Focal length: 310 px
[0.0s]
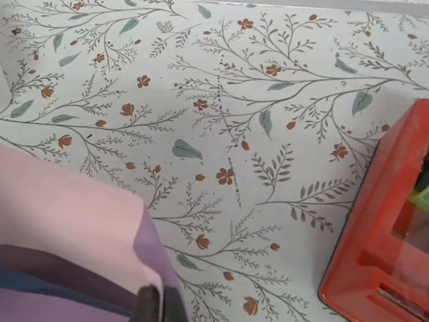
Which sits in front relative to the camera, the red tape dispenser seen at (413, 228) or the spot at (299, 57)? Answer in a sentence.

Looking at the red tape dispenser seen at (413, 228) and the spot at (299, 57), the camera sits closer to the red tape dispenser seen at (413, 228).

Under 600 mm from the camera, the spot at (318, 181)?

Yes.

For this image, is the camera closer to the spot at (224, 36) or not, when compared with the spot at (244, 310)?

No.

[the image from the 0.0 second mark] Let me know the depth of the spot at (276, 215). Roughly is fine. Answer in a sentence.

Along the camera's viewing axis, the spot at (276, 215) is 291 mm out.

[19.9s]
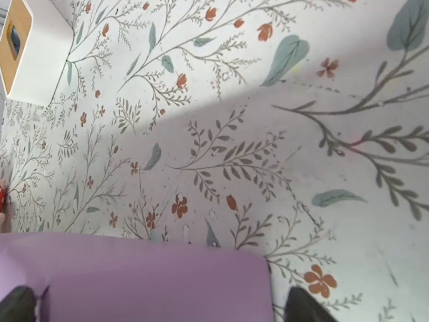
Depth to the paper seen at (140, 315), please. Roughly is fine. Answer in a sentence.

The estimated depth of the paper seen at (140, 315) from the camera is 124 mm.

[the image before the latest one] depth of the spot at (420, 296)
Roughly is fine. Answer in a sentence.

The photo places the spot at (420, 296) at a depth of 206 mm.

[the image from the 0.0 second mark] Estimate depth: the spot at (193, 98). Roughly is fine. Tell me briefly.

The spot at (193, 98) sits 342 mm from the camera.

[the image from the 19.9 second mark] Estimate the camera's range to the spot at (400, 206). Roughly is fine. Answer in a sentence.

The distance between the lens and the spot at (400, 206) is 156 mm.

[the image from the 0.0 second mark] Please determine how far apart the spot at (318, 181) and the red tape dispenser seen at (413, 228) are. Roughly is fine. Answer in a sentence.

Going straight from the spot at (318, 181) to the red tape dispenser seen at (413, 228) covers 90 mm.

